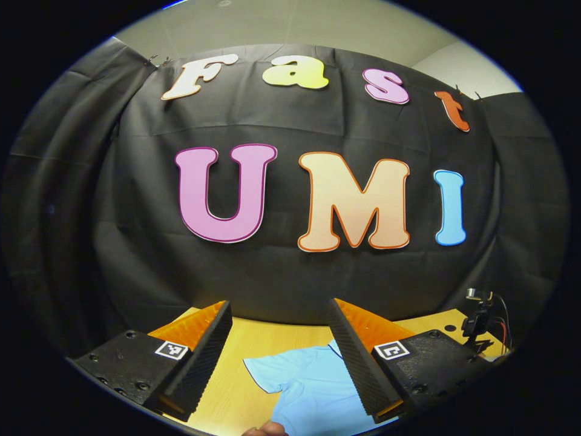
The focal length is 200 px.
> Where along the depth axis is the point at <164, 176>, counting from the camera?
52.2 cm.
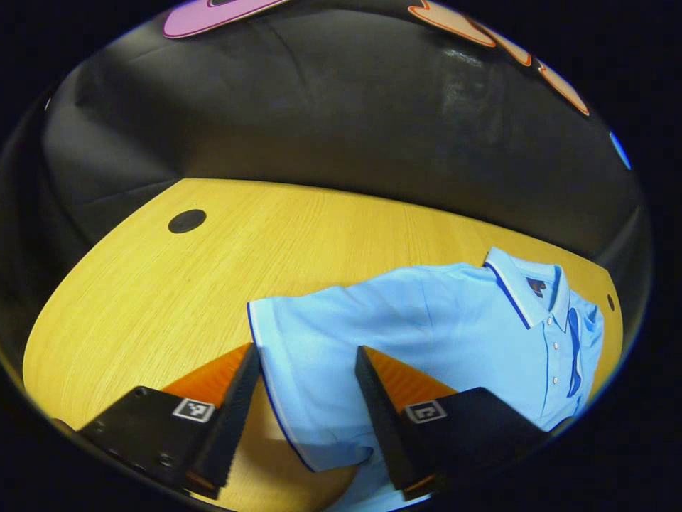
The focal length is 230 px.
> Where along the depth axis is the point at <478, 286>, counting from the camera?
19.1 cm.
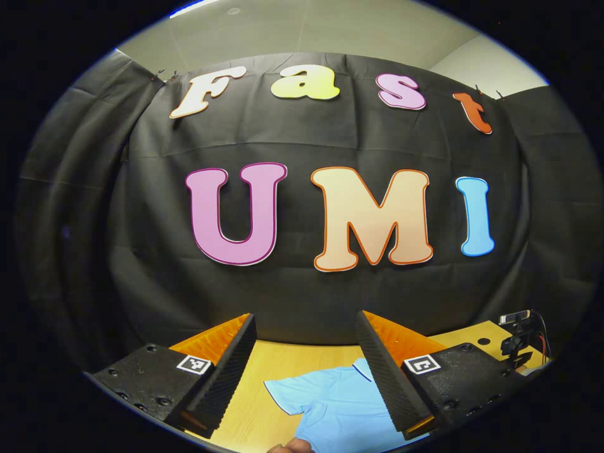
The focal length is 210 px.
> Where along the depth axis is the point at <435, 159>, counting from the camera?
48.9 cm.
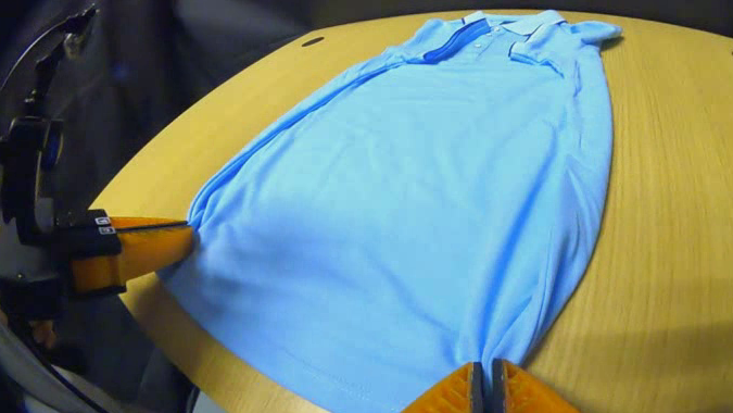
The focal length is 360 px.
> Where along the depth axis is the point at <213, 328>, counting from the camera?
21.5 cm.
